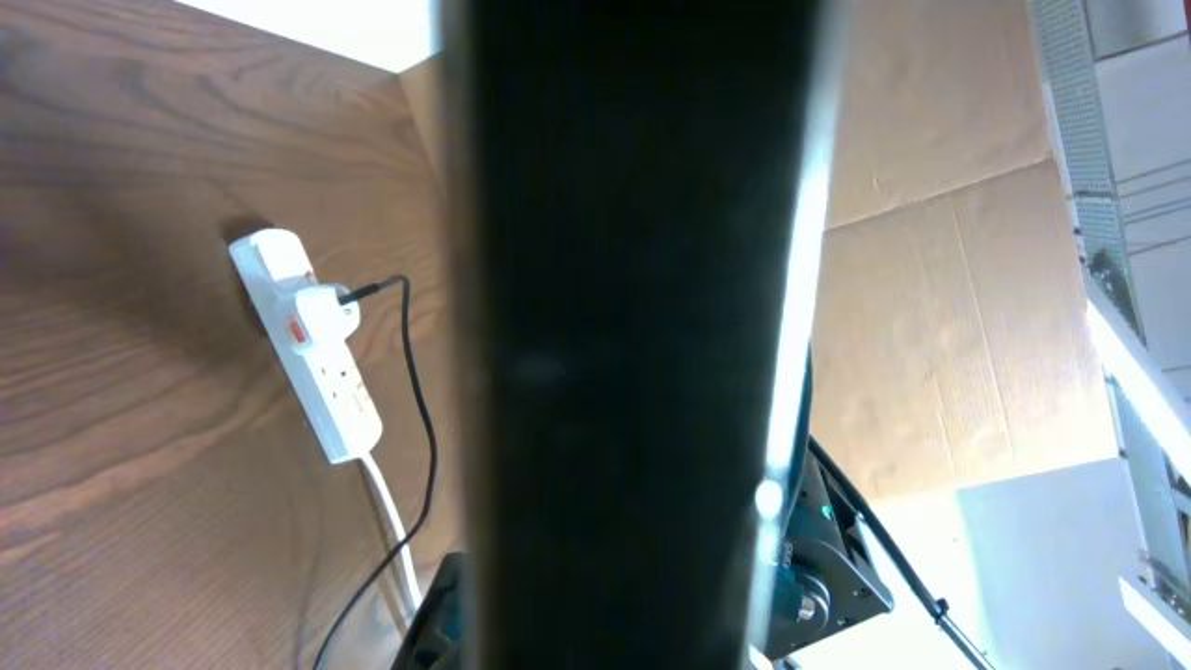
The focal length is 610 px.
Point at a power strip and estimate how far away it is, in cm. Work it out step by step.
Position in the image: (307, 322)
Edges: (270, 230), (373, 445)
Span in the image = sqrt((373 - 270)^2 + (445 - 230)^2) = 238 px
Physical span ≈ 20.2 cm
Depth = focal length * physical span / span in the image = 610 * 20.2 / 238 = 51.8 cm
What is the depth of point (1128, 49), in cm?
238.1
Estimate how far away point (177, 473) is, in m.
0.392
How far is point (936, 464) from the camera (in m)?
0.841
